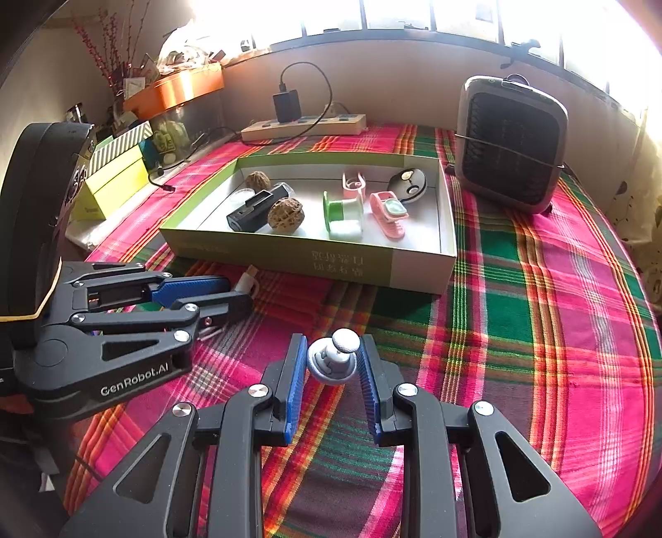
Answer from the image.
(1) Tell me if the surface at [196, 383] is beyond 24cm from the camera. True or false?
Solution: false
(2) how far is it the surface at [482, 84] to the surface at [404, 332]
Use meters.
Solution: 0.234m
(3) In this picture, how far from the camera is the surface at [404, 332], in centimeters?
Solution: 14.3cm
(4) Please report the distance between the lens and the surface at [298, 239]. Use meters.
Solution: 0.154m
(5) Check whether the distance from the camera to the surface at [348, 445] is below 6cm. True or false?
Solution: false
